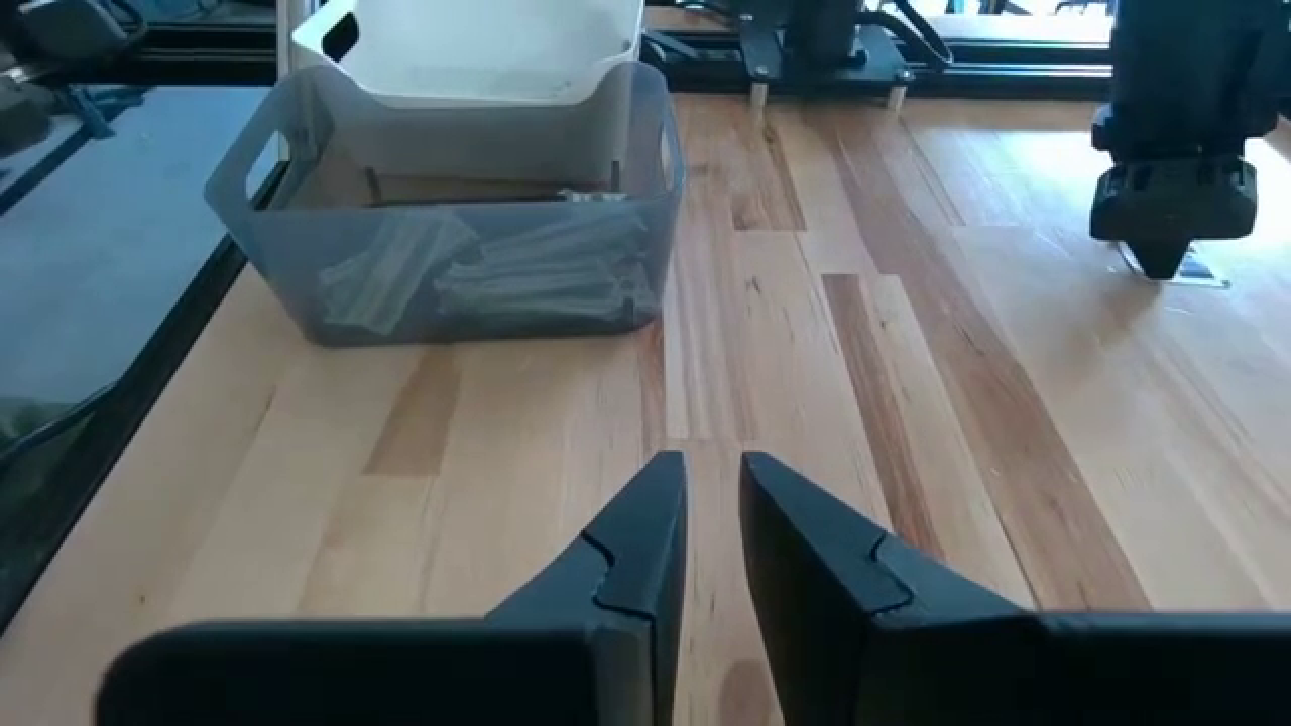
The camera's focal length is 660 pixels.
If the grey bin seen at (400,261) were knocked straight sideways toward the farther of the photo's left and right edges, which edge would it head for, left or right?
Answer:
right
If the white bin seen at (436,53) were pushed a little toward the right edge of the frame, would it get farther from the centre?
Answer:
no
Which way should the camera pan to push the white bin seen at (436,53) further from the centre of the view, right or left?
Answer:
right
